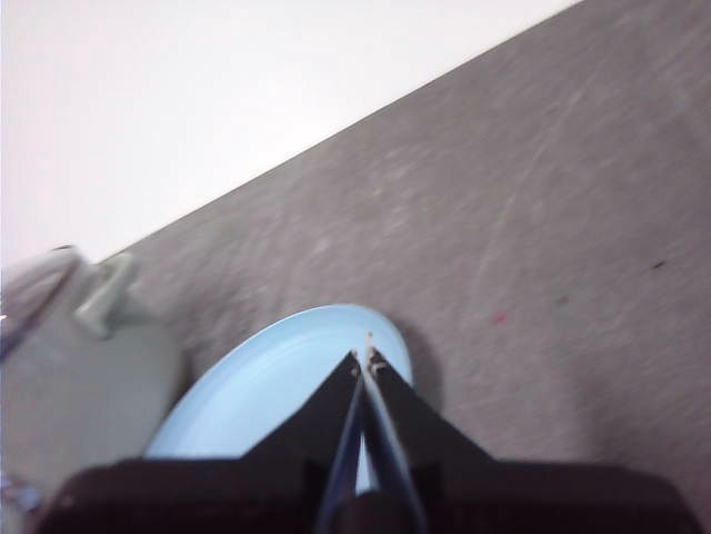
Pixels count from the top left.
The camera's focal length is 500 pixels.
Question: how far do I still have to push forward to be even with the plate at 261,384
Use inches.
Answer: 7.7 inches along the approach axis.

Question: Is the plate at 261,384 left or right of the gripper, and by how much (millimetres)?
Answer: 75 millimetres to the left, roughly.

